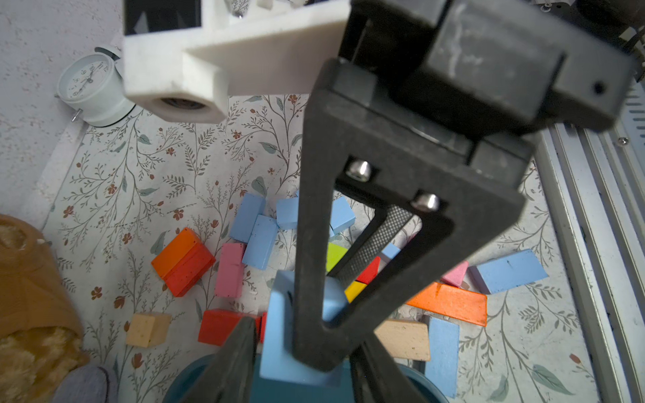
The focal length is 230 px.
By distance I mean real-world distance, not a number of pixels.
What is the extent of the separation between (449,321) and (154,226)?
37.9 cm

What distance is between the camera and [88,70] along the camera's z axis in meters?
0.392

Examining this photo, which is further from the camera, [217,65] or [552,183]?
[552,183]

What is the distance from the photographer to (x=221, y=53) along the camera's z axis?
7.3 centimetres

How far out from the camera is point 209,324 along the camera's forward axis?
0.235 m

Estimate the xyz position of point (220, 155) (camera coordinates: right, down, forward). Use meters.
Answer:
(-0.127, -0.061, 0.335)

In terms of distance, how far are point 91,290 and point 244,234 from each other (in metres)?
0.221

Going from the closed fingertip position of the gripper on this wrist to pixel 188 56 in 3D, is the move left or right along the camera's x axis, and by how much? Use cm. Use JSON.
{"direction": "left", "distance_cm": 3.8}

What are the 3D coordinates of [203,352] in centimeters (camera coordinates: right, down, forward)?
(-11.7, 16.1, 25.5)

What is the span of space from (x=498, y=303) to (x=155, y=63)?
0.328 m

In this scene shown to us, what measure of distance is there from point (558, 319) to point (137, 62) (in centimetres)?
37.2

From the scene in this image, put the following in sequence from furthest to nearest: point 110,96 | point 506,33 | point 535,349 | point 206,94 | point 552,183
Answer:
point 110,96, point 552,183, point 535,349, point 206,94, point 506,33

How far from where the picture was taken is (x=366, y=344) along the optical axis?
3.15 inches

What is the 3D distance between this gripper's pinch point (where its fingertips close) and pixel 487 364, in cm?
23.8

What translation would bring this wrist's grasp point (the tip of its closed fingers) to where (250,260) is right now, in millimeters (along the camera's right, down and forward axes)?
(-67, 17, 172)

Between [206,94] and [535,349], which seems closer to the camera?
[206,94]

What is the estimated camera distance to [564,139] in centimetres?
28.1

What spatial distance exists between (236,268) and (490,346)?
276mm

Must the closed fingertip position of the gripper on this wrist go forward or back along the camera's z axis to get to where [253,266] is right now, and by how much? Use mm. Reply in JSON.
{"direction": "forward", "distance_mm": 170}

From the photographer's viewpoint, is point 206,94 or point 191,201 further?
point 191,201

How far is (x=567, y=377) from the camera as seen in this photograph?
0.209 meters

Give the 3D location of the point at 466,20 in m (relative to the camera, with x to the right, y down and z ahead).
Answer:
(0.032, -0.034, 0.045)

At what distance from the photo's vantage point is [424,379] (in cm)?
18.0

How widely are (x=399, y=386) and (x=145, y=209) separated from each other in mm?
369

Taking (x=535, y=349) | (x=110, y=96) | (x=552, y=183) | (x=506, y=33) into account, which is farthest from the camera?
(x=110, y=96)

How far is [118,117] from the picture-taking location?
0.388 metres

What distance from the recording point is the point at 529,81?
4.6 cm
